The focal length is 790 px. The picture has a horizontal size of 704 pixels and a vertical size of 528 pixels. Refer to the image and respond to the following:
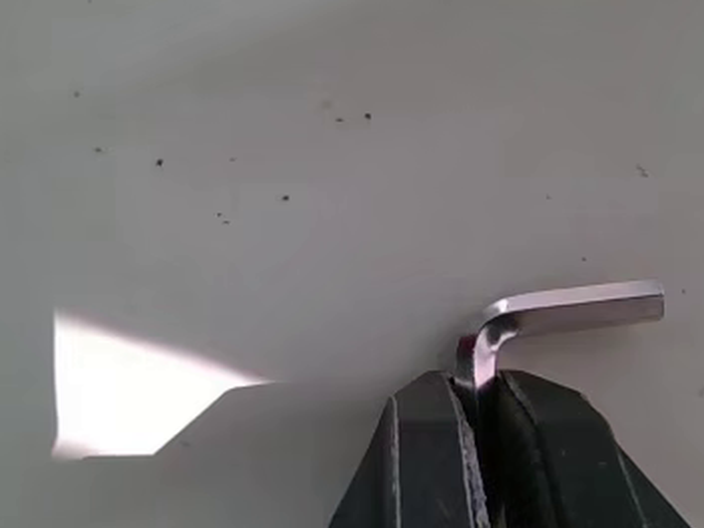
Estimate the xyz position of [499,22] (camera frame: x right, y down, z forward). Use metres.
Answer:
(0.021, -0.034, 0.113)

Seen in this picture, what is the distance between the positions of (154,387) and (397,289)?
0.112 ft

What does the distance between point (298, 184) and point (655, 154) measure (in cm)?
4.8

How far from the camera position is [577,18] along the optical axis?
4.45 inches

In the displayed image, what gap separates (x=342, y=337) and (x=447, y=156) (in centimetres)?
2.9

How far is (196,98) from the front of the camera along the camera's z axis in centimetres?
11.0

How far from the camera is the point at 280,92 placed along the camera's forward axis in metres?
0.110

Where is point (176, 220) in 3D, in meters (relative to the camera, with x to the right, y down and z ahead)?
(-0.023, -0.006, 0.105)

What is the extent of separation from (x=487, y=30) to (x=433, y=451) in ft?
0.212

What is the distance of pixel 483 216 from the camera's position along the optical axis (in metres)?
0.105

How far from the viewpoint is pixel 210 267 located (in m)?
0.104

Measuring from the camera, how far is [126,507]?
0.098m

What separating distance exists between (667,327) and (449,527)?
2.04 inches

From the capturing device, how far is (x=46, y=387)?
0.103 m

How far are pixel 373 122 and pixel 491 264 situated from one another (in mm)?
25

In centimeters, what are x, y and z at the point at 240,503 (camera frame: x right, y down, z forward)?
(-1.4, 3.0, 9.7)

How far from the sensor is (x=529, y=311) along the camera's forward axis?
10.2cm

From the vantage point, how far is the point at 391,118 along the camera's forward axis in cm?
10.9
